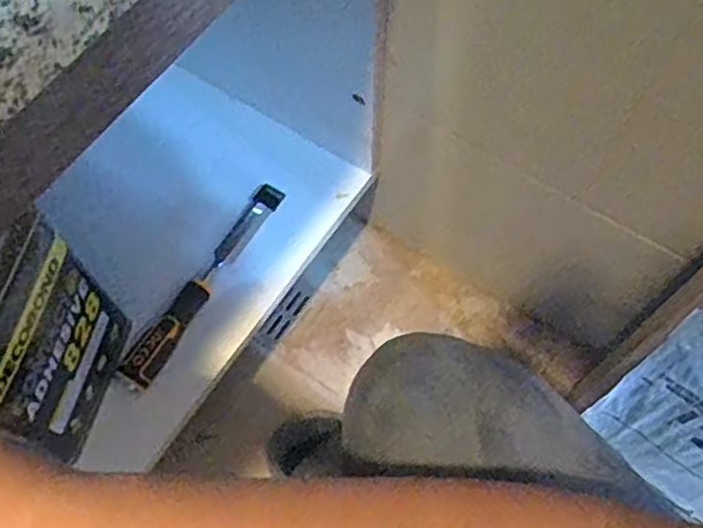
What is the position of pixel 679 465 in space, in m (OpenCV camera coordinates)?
(0.324, 0.199, 0.675)

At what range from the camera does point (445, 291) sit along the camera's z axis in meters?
0.946

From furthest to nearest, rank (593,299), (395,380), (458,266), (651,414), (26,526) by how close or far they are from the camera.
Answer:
1. (458,266)
2. (593,299)
3. (651,414)
4. (395,380)
5. (26,526)

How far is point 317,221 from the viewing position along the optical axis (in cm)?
81.4

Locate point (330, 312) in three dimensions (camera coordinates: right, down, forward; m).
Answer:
(-0.028, 0.066, 0.937)

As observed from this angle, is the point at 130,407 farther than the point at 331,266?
No

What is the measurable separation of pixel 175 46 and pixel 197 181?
44.5cm

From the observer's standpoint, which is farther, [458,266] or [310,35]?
[458,266]

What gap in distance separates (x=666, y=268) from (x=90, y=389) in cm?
58.4

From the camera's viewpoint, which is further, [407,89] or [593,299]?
[593,299]

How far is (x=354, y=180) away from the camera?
2.704ft

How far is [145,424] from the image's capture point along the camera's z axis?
0.731m

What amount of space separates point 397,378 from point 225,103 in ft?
1.778

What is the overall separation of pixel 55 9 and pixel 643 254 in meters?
0.588

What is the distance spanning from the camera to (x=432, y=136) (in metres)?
0.758

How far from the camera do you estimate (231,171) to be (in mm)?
830

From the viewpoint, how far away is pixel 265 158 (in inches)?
32.75

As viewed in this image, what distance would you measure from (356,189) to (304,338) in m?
0.226

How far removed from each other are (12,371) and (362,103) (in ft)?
1.379

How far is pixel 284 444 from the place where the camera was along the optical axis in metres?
0.816

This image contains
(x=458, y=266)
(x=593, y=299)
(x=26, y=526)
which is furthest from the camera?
(x=458, y=266)

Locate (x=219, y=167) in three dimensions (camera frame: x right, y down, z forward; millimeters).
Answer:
(-157, -115, 829)

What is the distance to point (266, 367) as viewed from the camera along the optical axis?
915 mm
